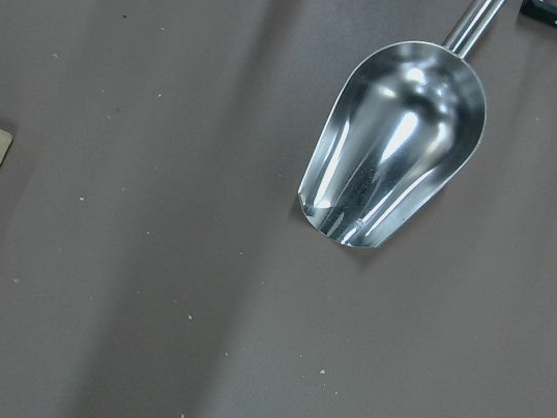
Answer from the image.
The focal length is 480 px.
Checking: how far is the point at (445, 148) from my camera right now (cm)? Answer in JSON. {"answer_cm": 32.8}
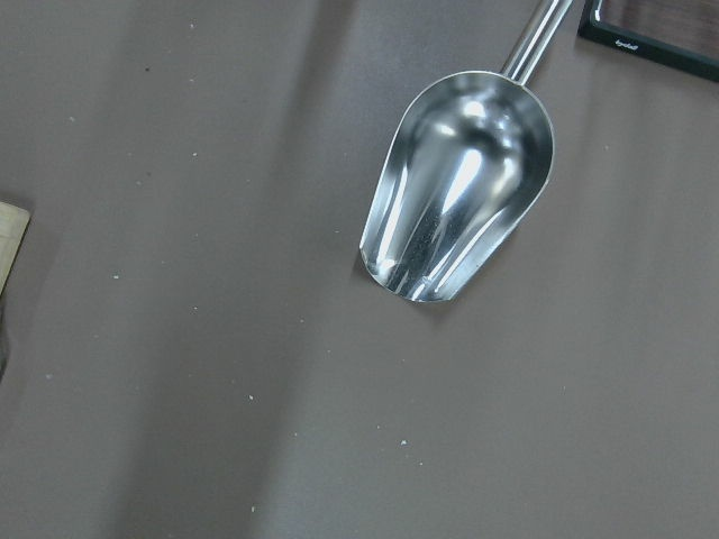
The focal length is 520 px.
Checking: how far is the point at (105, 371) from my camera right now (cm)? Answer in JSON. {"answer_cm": 33.1}
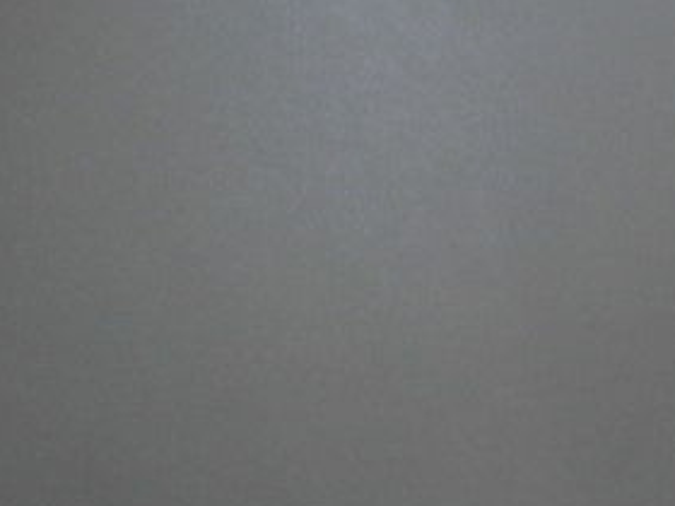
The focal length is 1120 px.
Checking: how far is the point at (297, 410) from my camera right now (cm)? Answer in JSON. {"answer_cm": 29.3}
